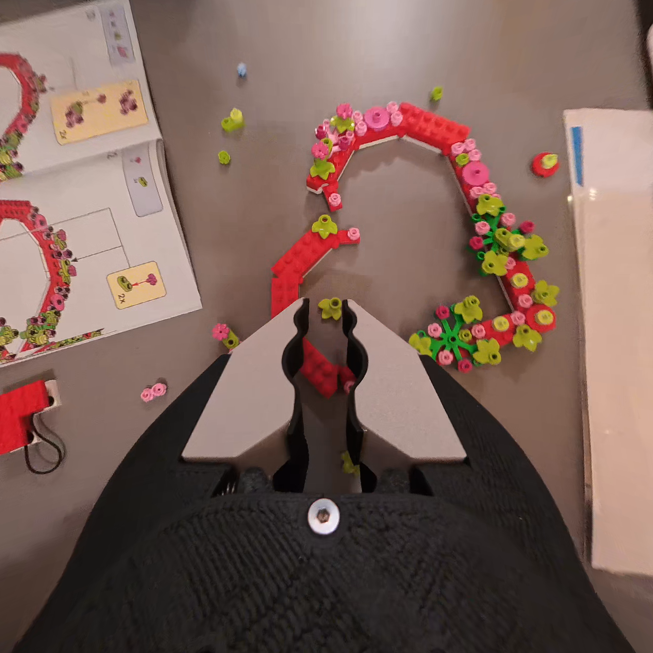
Question: Say the depth of point x=226, y=380. Use a full sentence.
Answer: The z-distance from the camera to point x=226, y=380 is 8.6 centimeters.

Question: distance camera point x=621, y=513
Use a full sentence.
Answer: The depth at point x=621, y=513 is 15.0 centimeters.

Question: What's the depth of point x=296, y=109 in this frame? Use a full sentence.
Answer: Judging by eye, point x=296, y=109 is 19.2 centimeters from the camera.

Question: How much distance lies between point x=433, y=47 and point x=582, y=256, point to point? Use a full sentence.
Answer: The direct distance between point x=433, y=47 and point x=582, y=256 works out to 17.9 centimeters.

Question: Tell me the distance between the camera and point x=83, y=238. Use a full sentence.
Answer: The distance from the camera to point x=83, y=238 is 17.1 centimeters.

Question: Give me the depth of point x=433, y=47. Use a full sentence.
Answer: Measured from the camera, point x=433, y=47 is 19.6 centimeters away.

Question: Along the viewing direction, how far away is point x=582, y=256? Use a full sentence.
Answer: Looking through the camera, point x=582, y=256 is about 17.3 centimeters away.

Question: Tell me the distance between the camera and point x=241, y=131. Use a full sentence.
Answer: The range from the camera to point x=241, y=131 is 19.0 centimeters.

